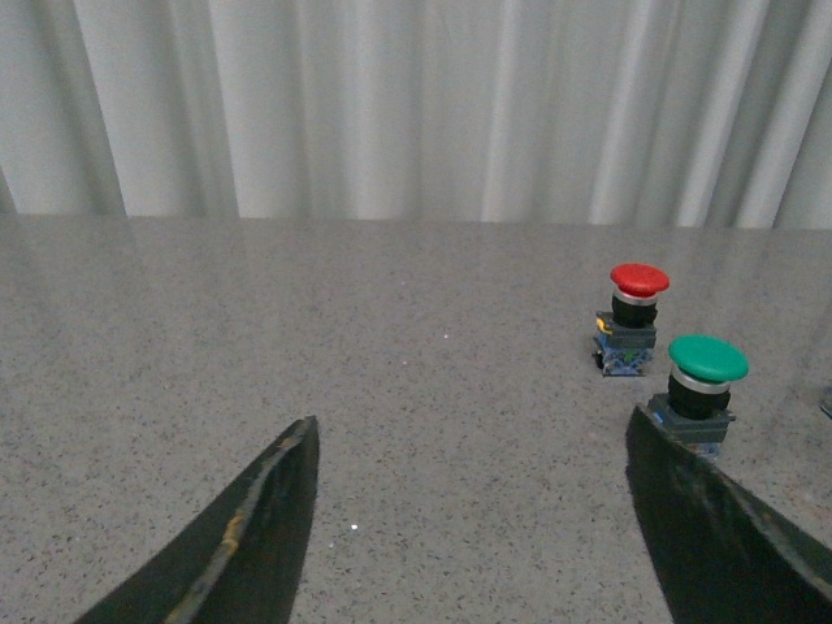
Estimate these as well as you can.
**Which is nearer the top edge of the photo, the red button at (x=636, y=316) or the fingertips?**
The red button at (x=636, y=316) is nearer the top of the photo than the fingertips.

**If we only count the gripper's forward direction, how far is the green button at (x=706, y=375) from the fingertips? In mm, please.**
That'd be 133mm.

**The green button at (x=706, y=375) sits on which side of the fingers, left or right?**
It's right for the green button at (x=706, y=375).

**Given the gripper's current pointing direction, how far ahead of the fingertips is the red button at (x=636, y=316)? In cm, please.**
Something like 23.2cm.

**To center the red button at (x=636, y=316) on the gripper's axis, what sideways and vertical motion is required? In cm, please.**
It's 14.4cm to the right and 10.7cm down.

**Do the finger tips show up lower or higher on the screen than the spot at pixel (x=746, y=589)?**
In the shot, the finger tips appear higher than the spot at pixel (x=746, y=589).

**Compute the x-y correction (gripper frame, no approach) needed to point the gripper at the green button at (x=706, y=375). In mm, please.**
Move 138mm to the right and 85mm down.

